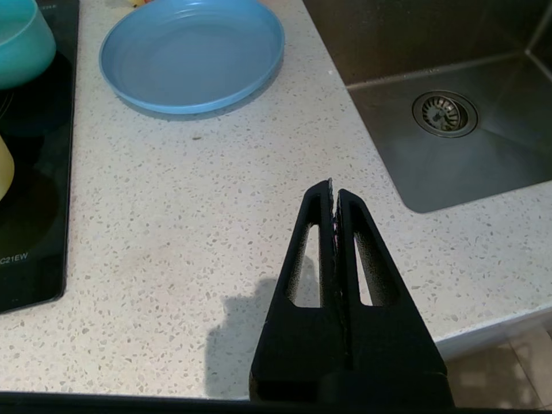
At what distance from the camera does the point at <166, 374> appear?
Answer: The point at <166, 374> sits about 0.266 metres away.
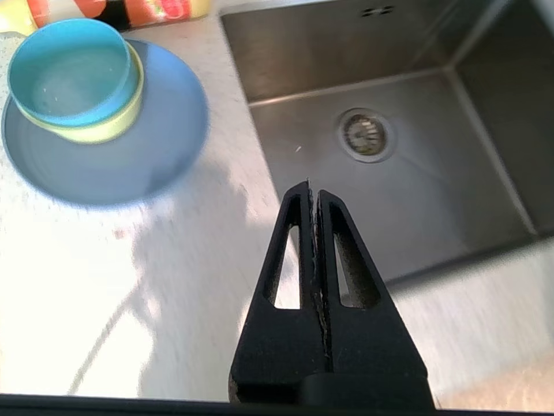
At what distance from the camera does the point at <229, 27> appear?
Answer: The point at <229, 27> sits about 0.518 metres away.
